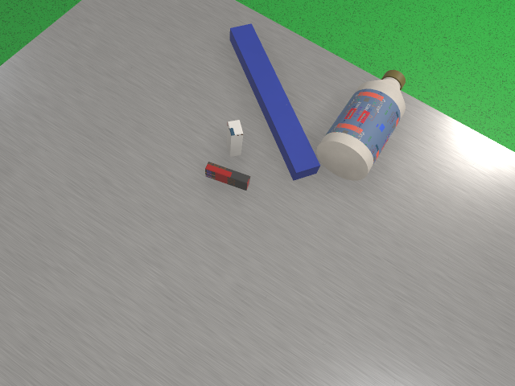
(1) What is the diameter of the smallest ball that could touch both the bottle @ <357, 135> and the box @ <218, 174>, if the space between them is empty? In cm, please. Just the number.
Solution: 9
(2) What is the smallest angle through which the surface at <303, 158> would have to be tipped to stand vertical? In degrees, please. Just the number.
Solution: 90
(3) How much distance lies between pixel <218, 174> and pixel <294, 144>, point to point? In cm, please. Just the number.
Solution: 10
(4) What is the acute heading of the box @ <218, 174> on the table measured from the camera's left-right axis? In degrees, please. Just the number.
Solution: 19
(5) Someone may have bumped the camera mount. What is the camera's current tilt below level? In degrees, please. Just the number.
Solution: 66
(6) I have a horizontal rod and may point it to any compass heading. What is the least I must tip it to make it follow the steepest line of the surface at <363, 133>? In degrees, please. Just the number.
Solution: 8
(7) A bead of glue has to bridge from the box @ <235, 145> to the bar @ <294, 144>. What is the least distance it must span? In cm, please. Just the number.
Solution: 5
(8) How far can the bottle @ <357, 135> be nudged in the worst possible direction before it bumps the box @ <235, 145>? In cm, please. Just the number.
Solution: 9
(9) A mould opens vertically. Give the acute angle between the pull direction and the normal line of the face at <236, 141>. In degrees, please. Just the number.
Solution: 90
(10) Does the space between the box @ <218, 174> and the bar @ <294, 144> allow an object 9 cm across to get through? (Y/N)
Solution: N
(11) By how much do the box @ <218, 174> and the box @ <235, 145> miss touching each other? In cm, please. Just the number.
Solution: 3
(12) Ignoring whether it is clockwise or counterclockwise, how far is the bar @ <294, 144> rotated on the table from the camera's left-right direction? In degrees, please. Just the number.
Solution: 69
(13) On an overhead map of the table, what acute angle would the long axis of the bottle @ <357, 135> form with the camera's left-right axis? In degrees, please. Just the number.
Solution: 57
